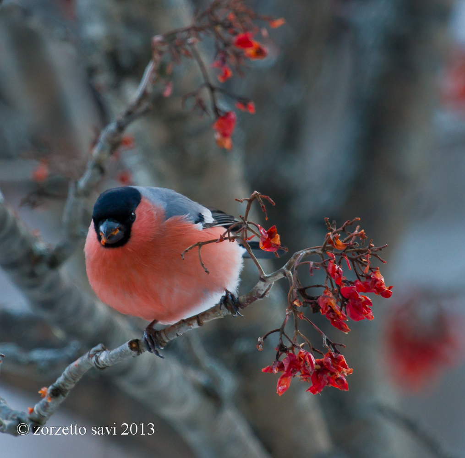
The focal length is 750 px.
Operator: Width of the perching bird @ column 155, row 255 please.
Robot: 8.0 cm
